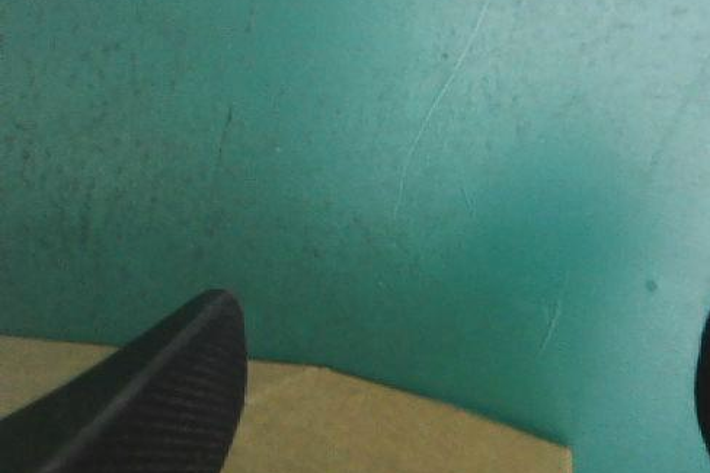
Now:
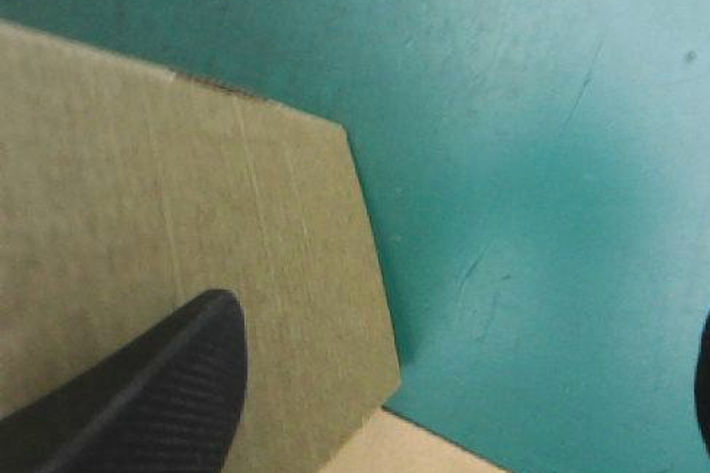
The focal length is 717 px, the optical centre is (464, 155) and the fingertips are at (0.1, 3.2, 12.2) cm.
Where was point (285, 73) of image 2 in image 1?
[261, 315]
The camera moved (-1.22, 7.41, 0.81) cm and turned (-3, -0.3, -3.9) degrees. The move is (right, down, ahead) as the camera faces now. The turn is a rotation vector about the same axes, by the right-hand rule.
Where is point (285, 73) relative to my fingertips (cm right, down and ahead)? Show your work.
Match in image 1: (261, 315)
Lens distortion: small
With the camera's turn undone = (261, 315) rotated by (3, 0.3, 3.9) degrees = (258, 262)
Parallax in y = 262 - 73 = 189 px
Pixels from centre = 262 - 155 = 107 px
Depth = (focal length * move down - pixels from centre * move ahead) / parallax = (717 * 7.41 - 107 * 0.81) / 189 = (5312.97 - 86.67) / 189 = 5226.3 / 189 = 27.7 cm
Right of the camera = (x - centre x) * depth / focal length = (285 - 464) * 27.7 / 717 = -6.9 cm
Down from the camera = (y - centre y) * depth / focal length = (73 - 155) * 27.7 / 717 = -3.2 cm
Offset = (right, down, depth) - fingertips = (-6.9, -3.2, 27.7) - (0.1, 3.2, 12.2) = (-7.0, -6.4, 15.5) cm
Is that point where the fingertips would close? no
